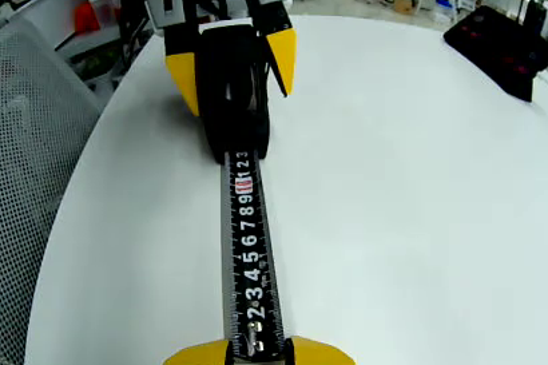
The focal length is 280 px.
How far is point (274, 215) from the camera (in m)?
0.173
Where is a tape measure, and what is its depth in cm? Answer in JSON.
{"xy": [254, 326], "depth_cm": 12.0}
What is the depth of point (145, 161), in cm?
21.0
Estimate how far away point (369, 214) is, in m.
0.169
